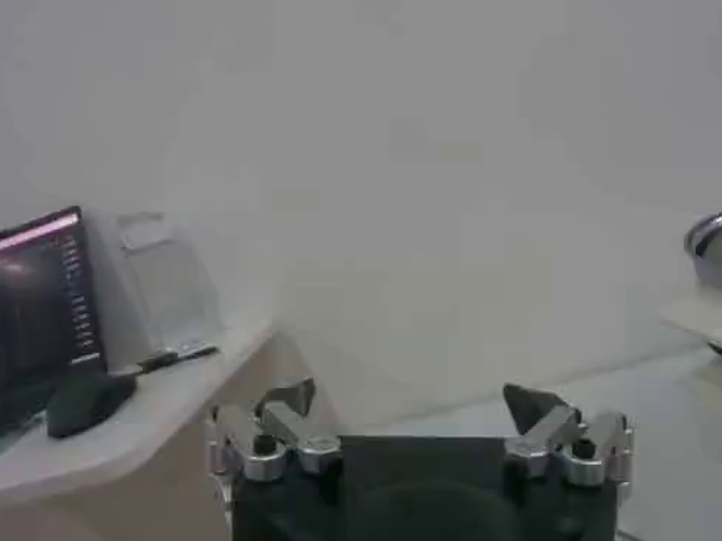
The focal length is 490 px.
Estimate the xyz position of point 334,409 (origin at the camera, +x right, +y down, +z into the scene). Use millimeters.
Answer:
(-40, 216, 755)

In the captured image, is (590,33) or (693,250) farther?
(590,33)

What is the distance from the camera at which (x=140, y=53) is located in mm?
680

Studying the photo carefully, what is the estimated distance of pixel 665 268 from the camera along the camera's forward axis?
0.616m

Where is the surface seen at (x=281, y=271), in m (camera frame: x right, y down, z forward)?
(-0.114, 0.001, 0.714)

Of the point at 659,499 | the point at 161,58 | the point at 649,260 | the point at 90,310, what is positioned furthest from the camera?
the point at 90,310

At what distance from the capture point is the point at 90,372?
0.733 meters

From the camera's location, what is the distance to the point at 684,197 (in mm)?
591

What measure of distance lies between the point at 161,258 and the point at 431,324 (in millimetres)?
401

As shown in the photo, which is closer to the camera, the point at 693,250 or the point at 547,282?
the point at 693,250

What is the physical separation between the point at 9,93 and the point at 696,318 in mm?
899

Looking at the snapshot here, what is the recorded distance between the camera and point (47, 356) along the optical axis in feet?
2.496

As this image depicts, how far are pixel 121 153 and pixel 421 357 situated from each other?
0.528 meters

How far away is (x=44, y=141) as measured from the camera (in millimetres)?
740

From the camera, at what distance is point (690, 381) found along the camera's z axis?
354 millimetres

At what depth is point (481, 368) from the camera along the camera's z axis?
2.278ft

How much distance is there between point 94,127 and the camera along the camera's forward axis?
71.9 cm

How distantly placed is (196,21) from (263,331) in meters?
0.426

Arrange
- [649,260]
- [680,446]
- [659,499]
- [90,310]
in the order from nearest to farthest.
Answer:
[659,499] → [680,446] → [649,260] → [90,310]

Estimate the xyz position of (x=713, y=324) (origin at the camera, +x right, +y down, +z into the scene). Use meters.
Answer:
(0.225, 0.034, 0.295)

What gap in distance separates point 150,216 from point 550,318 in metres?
0.573

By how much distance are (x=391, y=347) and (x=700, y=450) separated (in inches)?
15.36

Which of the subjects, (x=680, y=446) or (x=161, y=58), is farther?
(x=161, y=58)
